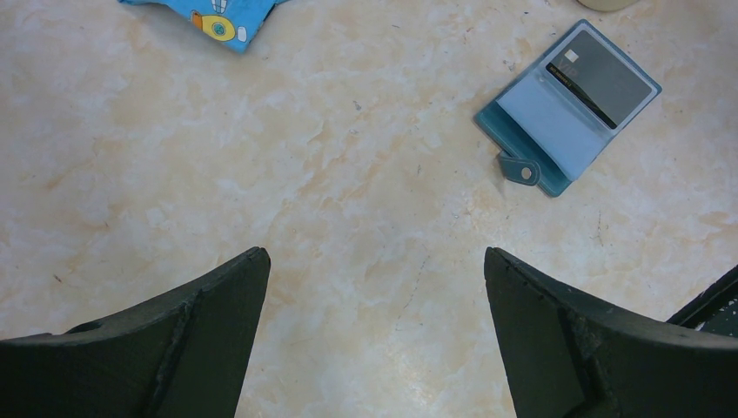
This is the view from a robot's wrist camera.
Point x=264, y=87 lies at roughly 34.5 cm from the camera.
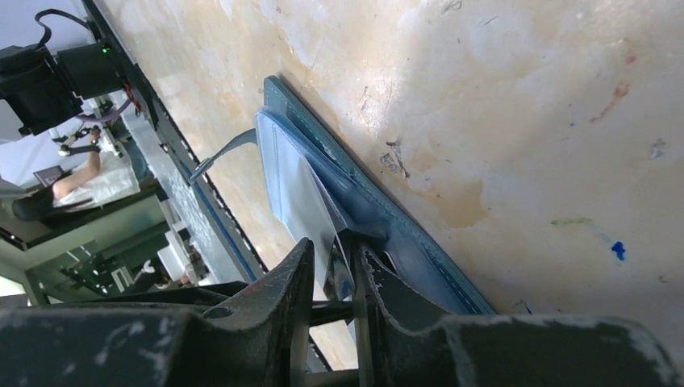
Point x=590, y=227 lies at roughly 7.0 cm from the camera.
